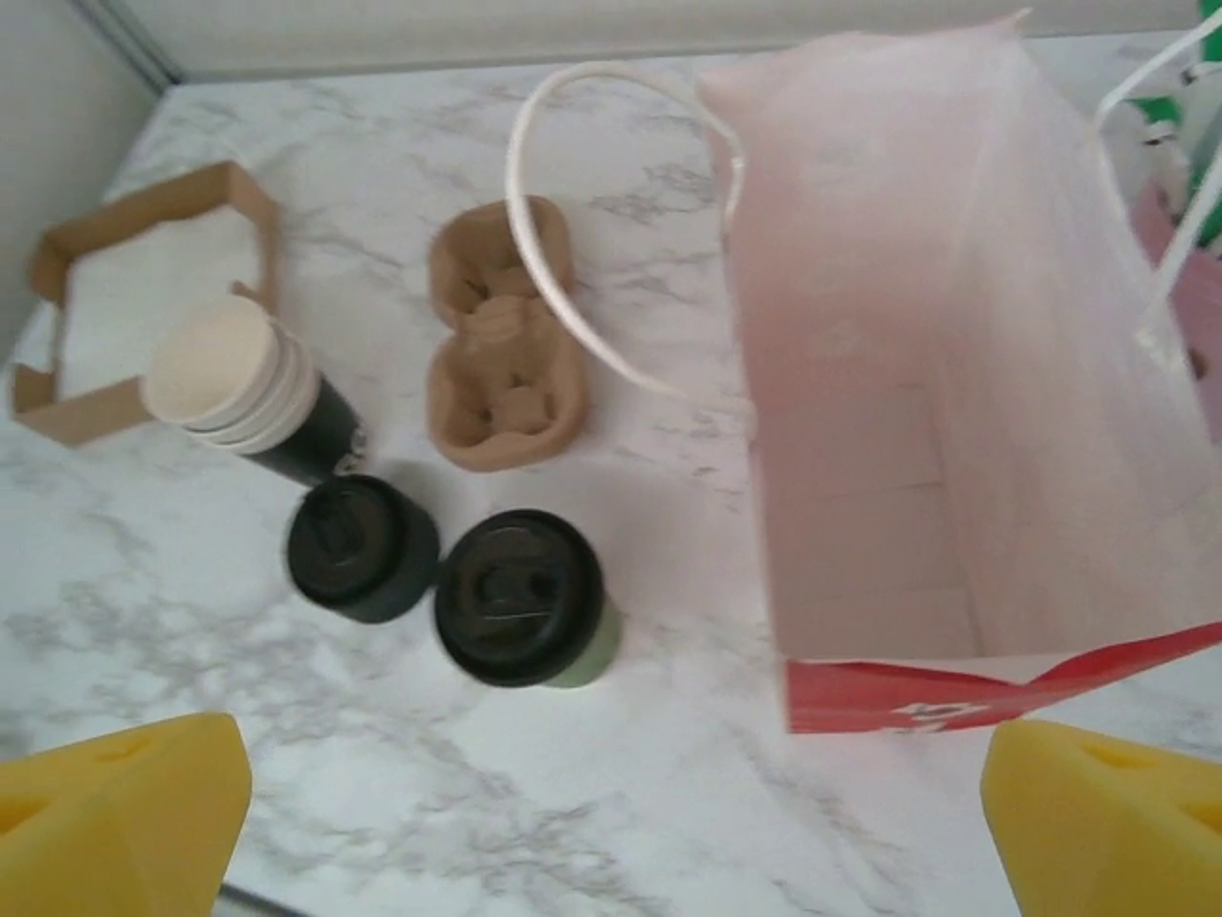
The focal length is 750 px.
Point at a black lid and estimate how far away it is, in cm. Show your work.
Pixel: (520, 587)
Endpoints: (519, 511), (519, 684)
Apparent span = 684 - 511 = 173 px
Physical span ≈ 8.4 cm
Depth = focal length × physical span / apparent span = 750 × 8.4 / 173 = 36.4 cm
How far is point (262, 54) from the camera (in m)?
0.812
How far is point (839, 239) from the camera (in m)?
0.350
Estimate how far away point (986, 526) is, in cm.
39.0
